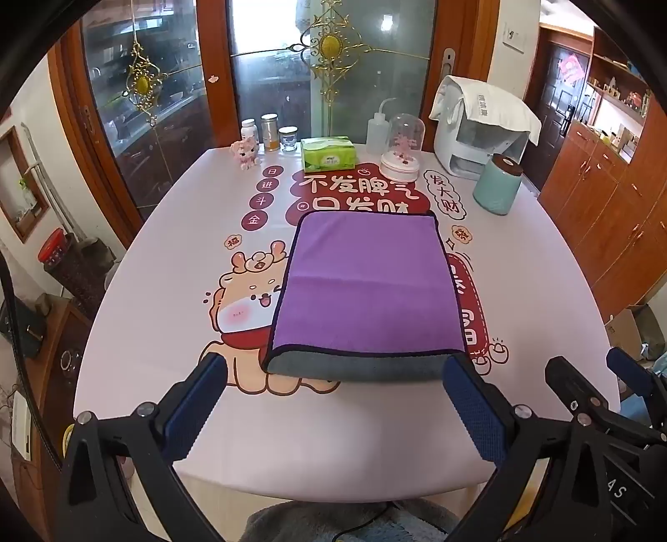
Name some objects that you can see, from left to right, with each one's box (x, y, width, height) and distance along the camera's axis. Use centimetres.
- pink figurine: [231, 136, 29, 35], 59.8 cm
- white bottle: [241, 118, 18, 26], 64.5 cm
- small jar: [261, 113, 19, 38], 67.2 cm
- purple towel: [263, 211, 202, 170], 39.5 cm
- small jar: [278, 126, 20, 26], 66.4 cm
- green tissue pack: [301, 136, 56, 37], 58.2 cm
- white bottle: [366, 98, 30, 57], 62.8 cm
- pink figurine: [394, 135, 22, 30], 55.2 cm
- white cloth: [429, 75, 113, 71], 44.1 cm
- white plastic appliance: [430, 76, 111, 104], 46.2 cm
- teal canister: [473, 154, 50, 61], 50.4 cm

